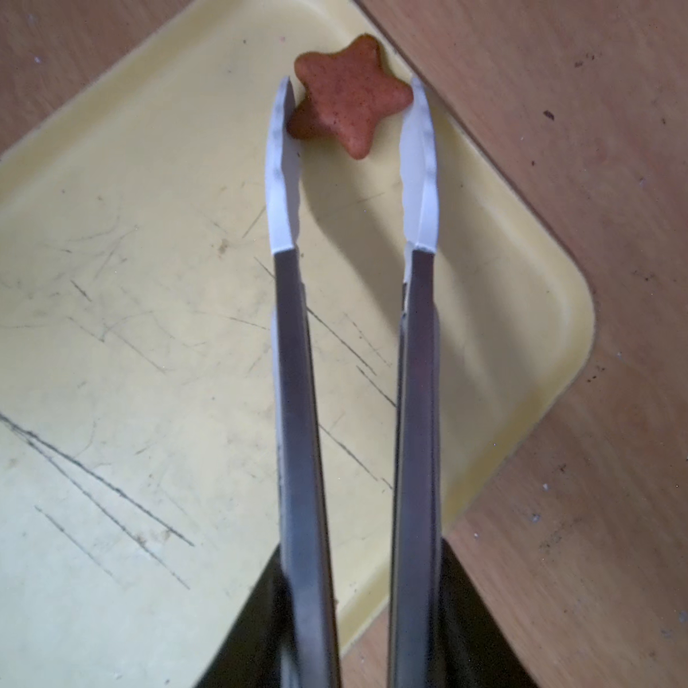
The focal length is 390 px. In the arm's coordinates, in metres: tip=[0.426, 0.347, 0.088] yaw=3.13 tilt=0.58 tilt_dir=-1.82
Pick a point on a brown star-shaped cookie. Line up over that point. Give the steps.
Brown star-shaped cookie: pixel (350, 100)
Going straight down, the gripper lands at: (355, 560)
Error right in the picture: about 0.004 m
Error up in the picture: about 0.149 m
Picture right, in the arm's axes = (cos(yaw), sin(yaw)) = (cos(3.13), sin(3.13)) = (-1.000, 0.012)
Picture up, in the arm's axes = (-sin(yaw), cos(yaw)) = (-0.012, -1.000)
Move = error right * picture right + error up * picture up = 0.004 * (-1.000, 0.012) + 0.149 * (-0.012, -1.000) = (-0.006, -0.149) m
Target = tip + move = (0.426, 0.347) + (-0.006, -0.149) = (0.420, 0.198) m
Length of the move = sqrt((-0.006)^2 + (-0.149)^2) = 0.149 m
Lined up already (within 0.02 m)? 0.149 >= 0.02, so no
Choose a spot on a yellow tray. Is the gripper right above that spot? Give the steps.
Yellow tray: pixel (34, 358)
Going straight down, the gripper lands at: (355, 560)
Error right in the picture: about -0.118 m
Error up in the picture: about 0.048 m
Picture right, in the arm's axes = (cos(yaw), sin(yaw)) = (cos(3.13), sin(3.13)) = (-1.000, 0.012)
Picture up, in the arm's axes = (-sin(yaw), cos(yaw)) = (-0.012, -1.000)
Move = error right * picture right + error up * picture up = -0.118 * (-1.000, 0.012) + 0.048 * (-0.012, -1.000) = (0.117, -0.049) m
Target = tip + move = (0.426, 0.347) + (0.117, -0.049) = (0.543, 0.298) m
Length of the move = sqrt(0.117^2 + (-0.049)^2) = 0.127 m
Lined up (within 0.02 m)? 0.127 >= 0.02, so no
